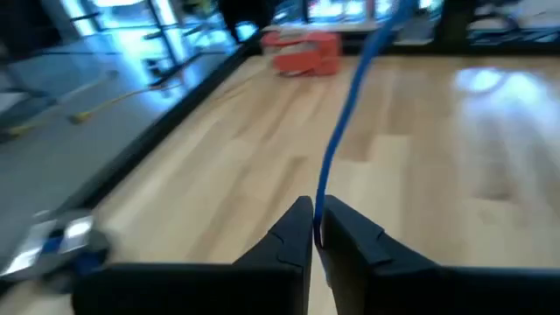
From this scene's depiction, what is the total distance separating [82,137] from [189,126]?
2.336 m

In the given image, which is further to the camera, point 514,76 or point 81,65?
point 81,65

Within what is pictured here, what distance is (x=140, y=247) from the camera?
10.53 inches

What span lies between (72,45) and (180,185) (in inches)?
197.76

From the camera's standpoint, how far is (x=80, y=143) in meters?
2.171

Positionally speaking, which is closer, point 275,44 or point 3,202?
point 275,44

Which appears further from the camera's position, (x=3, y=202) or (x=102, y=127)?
(x=102, y=127)

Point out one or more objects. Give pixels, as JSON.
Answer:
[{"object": "cord", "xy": [337, 140]}]

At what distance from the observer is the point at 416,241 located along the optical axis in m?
0.230

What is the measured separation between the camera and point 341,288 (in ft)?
0.240

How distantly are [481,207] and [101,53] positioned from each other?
4.769m

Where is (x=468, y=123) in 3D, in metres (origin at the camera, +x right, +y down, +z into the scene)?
(0.219, -0.044, 0.332)

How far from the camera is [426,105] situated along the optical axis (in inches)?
14.64

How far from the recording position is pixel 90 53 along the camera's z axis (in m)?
3.929

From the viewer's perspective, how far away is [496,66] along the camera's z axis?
42.3cm

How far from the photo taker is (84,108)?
2.657m

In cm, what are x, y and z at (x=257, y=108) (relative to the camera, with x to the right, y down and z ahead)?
(-3.8, -7.8, 42.8)

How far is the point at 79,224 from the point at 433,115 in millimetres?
404
